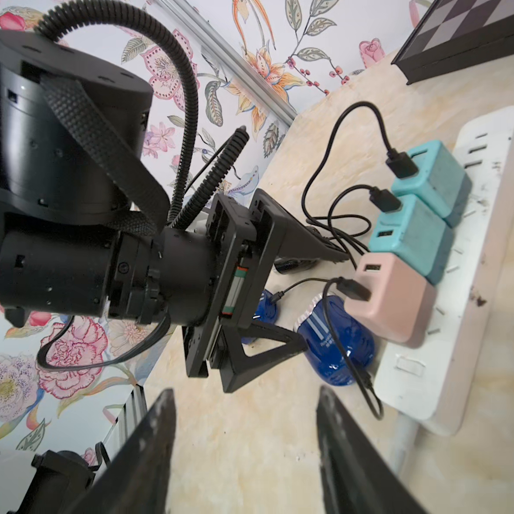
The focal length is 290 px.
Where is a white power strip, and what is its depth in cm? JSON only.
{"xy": [425, 377], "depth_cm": 16.9}
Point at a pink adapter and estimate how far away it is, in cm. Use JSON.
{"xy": [396, 313], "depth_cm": 17.0}
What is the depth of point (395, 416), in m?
0.194
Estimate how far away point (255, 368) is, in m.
0.193
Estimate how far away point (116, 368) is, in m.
0.652
